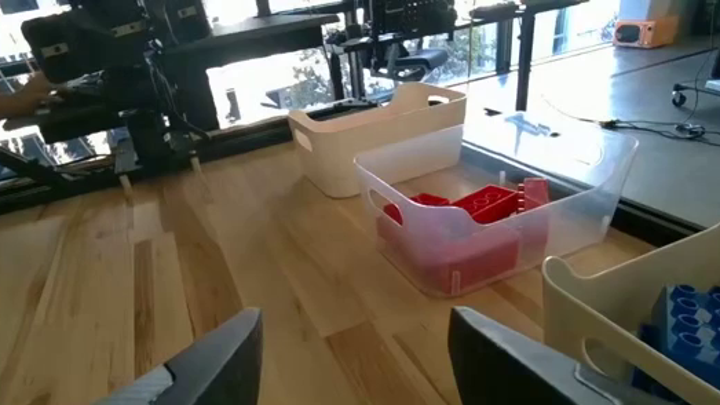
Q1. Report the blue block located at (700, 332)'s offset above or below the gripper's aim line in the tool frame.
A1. Down: 5.8 centimetres.

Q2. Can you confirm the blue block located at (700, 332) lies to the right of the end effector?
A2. Yep.

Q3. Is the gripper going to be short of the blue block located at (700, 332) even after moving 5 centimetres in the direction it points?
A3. Yep.

